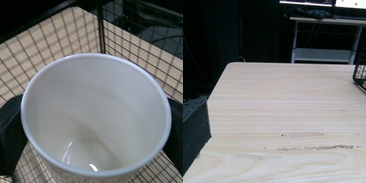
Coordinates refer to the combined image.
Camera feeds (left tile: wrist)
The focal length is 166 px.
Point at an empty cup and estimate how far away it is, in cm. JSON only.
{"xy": [95, 114], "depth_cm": 12.4}
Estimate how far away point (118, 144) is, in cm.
12.1
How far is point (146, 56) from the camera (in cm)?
32.0
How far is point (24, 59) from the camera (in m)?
0.39
